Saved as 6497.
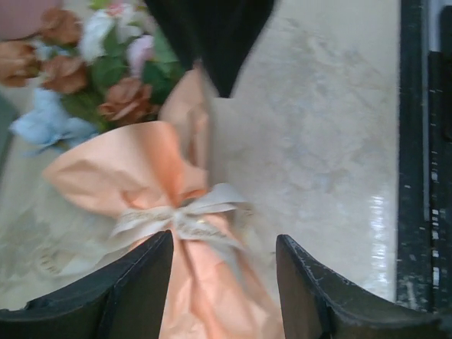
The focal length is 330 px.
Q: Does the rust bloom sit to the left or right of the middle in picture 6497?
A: left
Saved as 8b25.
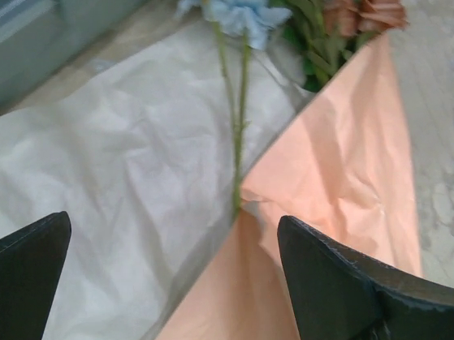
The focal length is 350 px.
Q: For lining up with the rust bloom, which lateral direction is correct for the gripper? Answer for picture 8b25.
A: right
